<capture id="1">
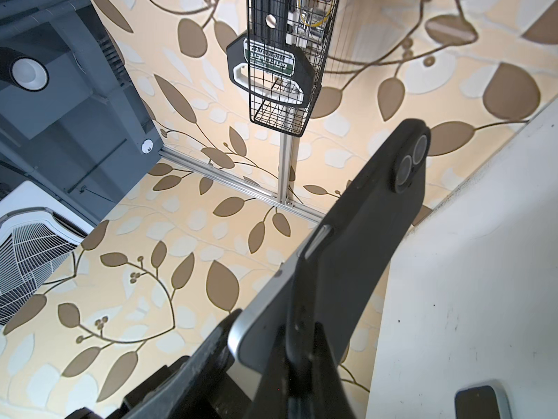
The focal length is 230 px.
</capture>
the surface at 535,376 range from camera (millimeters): 215
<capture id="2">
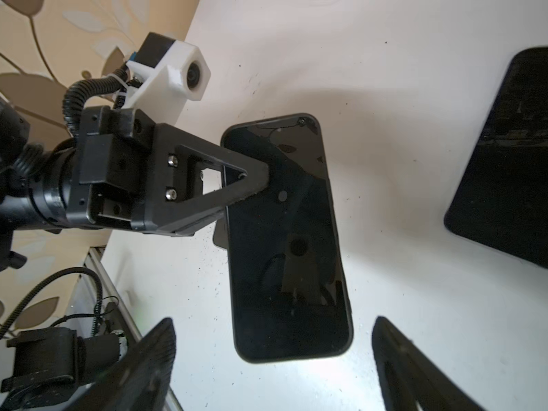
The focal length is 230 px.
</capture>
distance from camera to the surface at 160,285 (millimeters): 402
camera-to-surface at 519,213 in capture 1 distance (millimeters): 299
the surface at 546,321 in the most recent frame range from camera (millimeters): 152
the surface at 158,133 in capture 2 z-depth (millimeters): 149
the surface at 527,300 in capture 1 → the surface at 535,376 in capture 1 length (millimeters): 73
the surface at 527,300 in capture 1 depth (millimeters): 247
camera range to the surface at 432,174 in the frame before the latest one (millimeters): 519
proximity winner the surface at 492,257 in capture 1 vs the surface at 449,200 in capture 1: surface at 492,257 in capture 1
